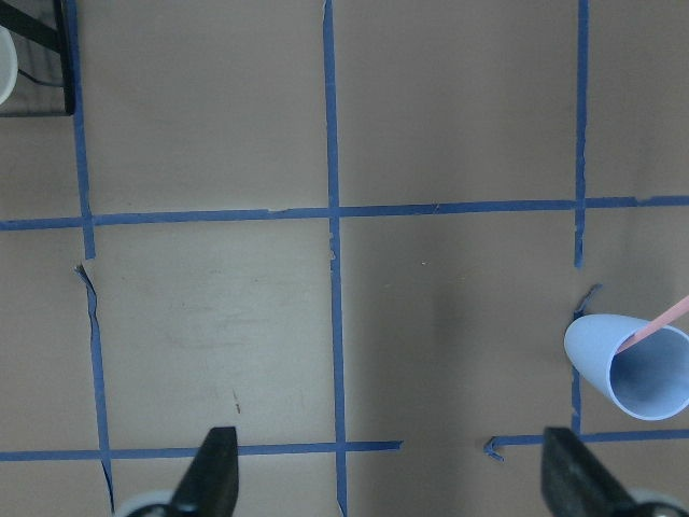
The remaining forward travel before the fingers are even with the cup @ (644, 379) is 11.1in.
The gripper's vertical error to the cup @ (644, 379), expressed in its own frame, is 3.2in down.
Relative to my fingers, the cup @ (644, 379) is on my right.
